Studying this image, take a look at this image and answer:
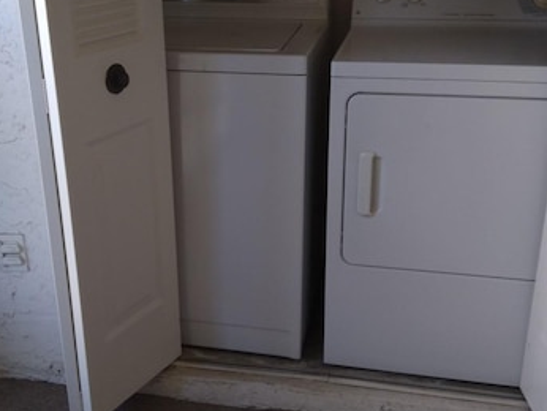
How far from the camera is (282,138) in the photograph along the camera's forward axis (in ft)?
6.16

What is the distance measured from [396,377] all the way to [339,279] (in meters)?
0.33

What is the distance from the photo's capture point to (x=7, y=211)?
1.95 metres

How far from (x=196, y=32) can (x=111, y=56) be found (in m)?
0.52

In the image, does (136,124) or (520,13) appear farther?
(520,13)

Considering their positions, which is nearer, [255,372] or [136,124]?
[136,124]

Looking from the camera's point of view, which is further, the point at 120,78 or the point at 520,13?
the point at 520,13

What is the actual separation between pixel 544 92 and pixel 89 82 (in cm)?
104

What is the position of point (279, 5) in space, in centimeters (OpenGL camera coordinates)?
(2, 63, -228)

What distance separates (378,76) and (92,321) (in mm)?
906

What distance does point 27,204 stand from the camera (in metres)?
1.93

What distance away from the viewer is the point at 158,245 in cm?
195

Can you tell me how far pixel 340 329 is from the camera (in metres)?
2.06

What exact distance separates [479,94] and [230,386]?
1.03 metres

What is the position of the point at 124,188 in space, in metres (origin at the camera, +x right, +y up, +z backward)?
(-0.36, 0.04, -1.77)

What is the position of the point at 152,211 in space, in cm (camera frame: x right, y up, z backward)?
(-31, -1, -189)

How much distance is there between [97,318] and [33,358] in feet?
1.62

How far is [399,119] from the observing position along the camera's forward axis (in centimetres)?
180

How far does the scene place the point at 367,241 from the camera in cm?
194

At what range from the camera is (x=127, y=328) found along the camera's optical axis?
6.17 feet

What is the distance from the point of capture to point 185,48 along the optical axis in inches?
74.3
